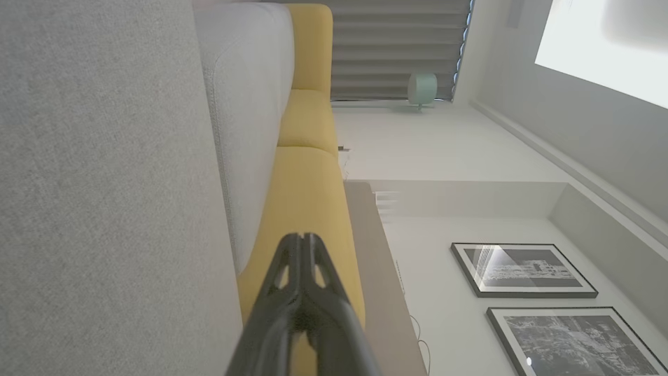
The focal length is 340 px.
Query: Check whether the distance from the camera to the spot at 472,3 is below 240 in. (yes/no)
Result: yes
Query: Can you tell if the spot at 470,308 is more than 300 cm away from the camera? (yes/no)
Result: no
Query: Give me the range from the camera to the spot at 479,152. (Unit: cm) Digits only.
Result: 269.1
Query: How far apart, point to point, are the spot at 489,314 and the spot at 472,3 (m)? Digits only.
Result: 3.184
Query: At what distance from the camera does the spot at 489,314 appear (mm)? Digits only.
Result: 1596
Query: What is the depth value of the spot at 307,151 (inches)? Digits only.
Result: 69.8
